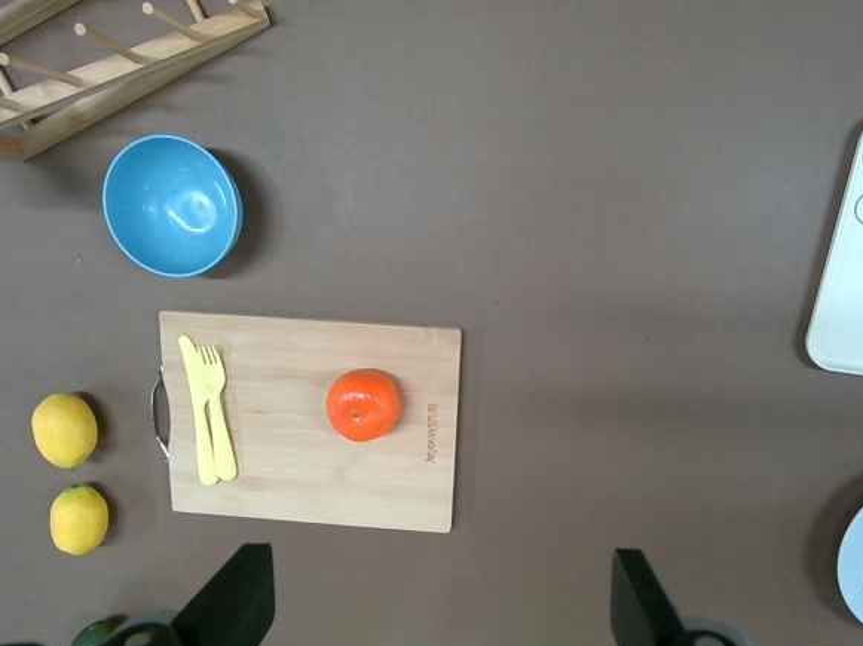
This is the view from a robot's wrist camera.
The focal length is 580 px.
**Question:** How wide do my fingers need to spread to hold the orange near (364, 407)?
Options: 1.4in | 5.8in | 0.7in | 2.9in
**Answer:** 2.9in

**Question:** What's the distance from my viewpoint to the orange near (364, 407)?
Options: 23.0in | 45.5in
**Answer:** 23.0in

